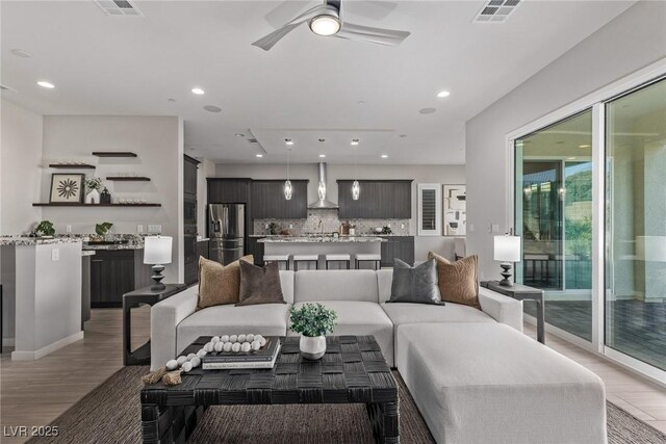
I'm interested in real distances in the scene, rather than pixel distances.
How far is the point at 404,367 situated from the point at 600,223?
2336 mm

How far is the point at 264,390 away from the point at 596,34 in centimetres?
390

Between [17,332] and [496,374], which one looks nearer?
[496,374]

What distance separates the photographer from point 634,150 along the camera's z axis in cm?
289

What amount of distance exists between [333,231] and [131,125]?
541 centimetres

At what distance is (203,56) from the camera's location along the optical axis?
341cm

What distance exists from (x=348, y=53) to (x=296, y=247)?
3.47m

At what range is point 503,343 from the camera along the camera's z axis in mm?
2113

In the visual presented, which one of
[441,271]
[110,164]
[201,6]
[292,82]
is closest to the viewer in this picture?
[201,6]

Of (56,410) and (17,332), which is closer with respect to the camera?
(56,410)

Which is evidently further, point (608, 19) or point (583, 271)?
point (583, 271)

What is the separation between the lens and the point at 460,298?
310 cm

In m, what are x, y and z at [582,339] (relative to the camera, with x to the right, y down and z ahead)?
(2.46, 1.16, 3.36)

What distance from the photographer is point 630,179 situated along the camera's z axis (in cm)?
291

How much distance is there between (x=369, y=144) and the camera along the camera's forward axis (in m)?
7.04

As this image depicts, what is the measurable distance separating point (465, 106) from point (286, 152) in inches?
162

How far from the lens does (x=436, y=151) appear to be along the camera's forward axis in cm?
793

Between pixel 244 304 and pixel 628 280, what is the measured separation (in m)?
3.33

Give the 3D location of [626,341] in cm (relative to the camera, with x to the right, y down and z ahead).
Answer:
(252, 103, 292)

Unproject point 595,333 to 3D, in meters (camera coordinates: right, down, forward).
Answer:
(2.45, 1.04, 3.17)

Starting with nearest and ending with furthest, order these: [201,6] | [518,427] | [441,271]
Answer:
[518,427], [201,6], [441,271]

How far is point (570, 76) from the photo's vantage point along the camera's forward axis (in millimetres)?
3389

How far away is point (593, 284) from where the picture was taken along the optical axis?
3219 millimetres
